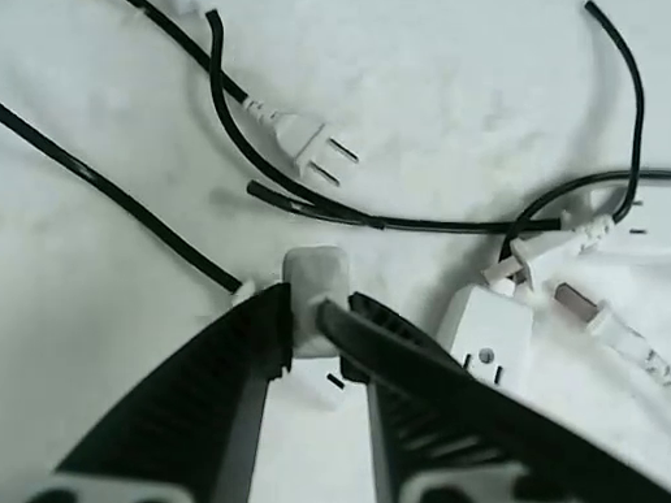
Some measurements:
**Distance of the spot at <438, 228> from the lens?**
The spot at <438, 228> is at a depth of 0.234 m.

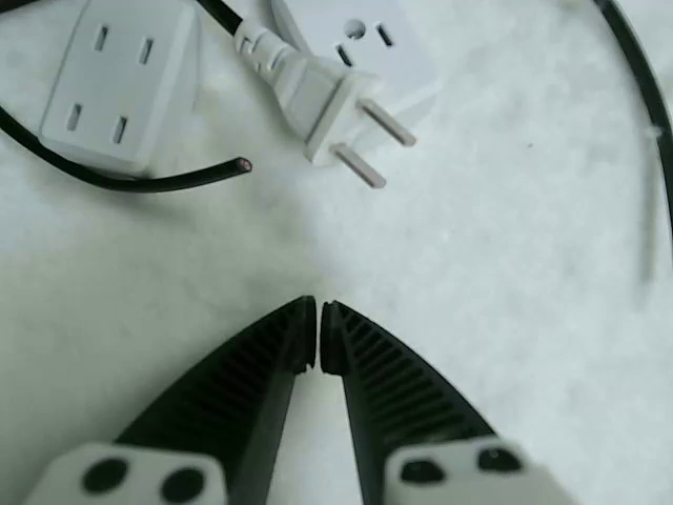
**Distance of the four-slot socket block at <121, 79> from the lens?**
The four-slot socket block at <121, 79> is at a depth of 0.119 m.

